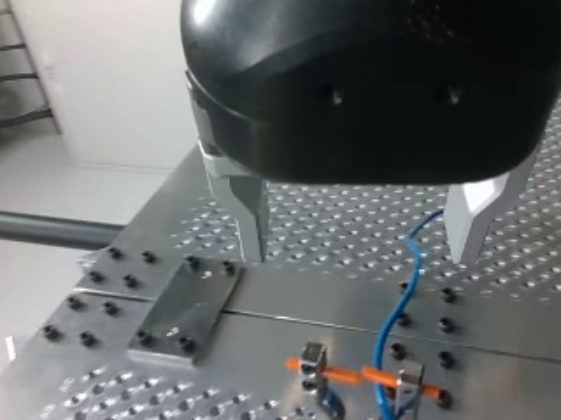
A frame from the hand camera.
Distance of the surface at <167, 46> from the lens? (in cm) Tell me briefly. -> Measured from the camera, the surface at <167, 46> is 163.6 centimeters away.
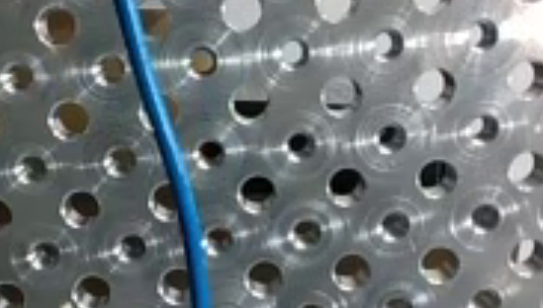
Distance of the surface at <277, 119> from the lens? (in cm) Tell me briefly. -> Measured from the camera, the surface at <277, 119> is 19.8 centimeters away.
